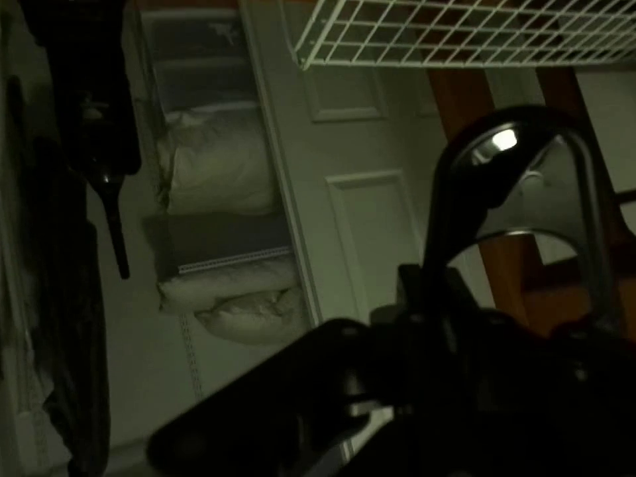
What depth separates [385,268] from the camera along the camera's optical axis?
1481 millimetres

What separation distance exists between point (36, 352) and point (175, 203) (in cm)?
64.9

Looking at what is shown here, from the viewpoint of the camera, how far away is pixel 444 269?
15.6 cm

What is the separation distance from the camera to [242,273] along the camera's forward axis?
5.296 ft

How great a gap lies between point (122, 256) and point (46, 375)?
0.547m

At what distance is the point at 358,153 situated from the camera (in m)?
1.539

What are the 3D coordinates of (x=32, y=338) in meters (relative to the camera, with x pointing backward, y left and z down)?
(-1.471, 0.842, 0.295)

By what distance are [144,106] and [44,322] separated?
85.8 centimetres

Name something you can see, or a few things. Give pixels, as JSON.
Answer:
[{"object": "hanger", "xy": [447, 191]}]

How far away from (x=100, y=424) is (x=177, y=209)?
0.797 metres

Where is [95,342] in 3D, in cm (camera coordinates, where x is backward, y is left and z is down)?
(-135.0, 60.4, 28.3)

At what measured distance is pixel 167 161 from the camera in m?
1.647

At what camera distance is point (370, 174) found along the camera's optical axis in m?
1.537

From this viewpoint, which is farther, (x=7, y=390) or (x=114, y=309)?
(x=114, y=309)

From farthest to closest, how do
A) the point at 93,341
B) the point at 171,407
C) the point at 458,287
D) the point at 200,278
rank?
the point at 171,407 > the point at 200,278 > the point at 93,341 > the point at 458,287

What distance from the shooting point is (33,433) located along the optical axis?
166.2cm

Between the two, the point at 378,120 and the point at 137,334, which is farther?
the point at 137,334

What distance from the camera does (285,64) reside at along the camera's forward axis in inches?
59.72
